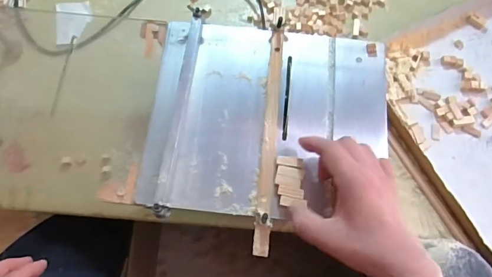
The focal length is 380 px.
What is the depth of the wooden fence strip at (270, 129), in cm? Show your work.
Edges: (276, 28), (260, 256)
Physical size ~ 24.8 cm
Size in pixels = sqrt((276 - 260)**2 + (256 - 28)**2) = 229 px
Depth = focal length * physical size / size in pixels = 380 * 24.8 / 229 = 41.2 cm
